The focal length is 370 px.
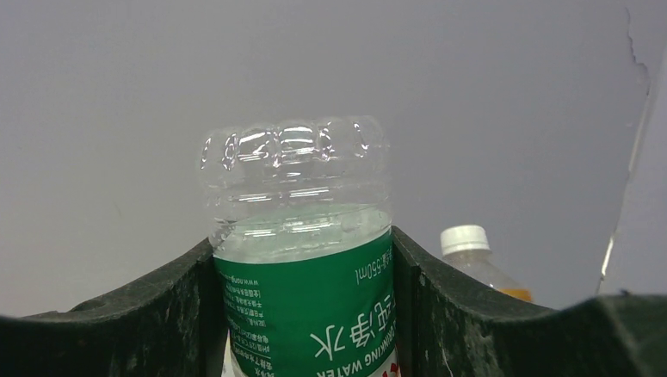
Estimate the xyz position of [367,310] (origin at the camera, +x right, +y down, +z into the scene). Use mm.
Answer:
(9, 33, 102)

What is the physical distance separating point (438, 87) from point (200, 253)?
0.968ft

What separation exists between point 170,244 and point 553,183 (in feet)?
1.368

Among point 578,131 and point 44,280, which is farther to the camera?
point 44,280

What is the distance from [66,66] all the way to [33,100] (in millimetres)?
49

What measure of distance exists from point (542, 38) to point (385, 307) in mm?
331

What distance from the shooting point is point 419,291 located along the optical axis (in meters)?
0.090

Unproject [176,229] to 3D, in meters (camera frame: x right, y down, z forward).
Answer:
(-0.173, 0.045, 0.407)

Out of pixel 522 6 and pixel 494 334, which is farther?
pixel 522 6

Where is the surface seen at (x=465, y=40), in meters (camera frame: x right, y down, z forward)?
(0.117, -0.132, 0.332)

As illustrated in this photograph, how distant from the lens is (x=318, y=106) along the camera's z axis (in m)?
0.350

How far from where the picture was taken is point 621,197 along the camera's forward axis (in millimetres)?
395

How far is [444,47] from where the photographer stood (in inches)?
13.14

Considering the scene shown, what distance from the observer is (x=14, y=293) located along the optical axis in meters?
0.449

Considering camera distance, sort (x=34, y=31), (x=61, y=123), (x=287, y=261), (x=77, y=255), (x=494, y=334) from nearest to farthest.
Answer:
(x=494, y=334)
(x=287, y=261)
(x=34, y=31)
(x=61, y=123)
(x=77, y=255)

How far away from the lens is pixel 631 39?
339 mm

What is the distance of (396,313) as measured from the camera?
0.371 feet

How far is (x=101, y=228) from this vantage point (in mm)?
404

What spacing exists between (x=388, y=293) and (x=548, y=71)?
0.327m

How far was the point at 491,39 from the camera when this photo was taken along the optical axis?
0.333 meters

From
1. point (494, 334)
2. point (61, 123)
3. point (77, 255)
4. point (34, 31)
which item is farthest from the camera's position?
point (77, 255)

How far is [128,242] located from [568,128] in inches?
18.75

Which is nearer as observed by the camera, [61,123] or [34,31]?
[34,31]
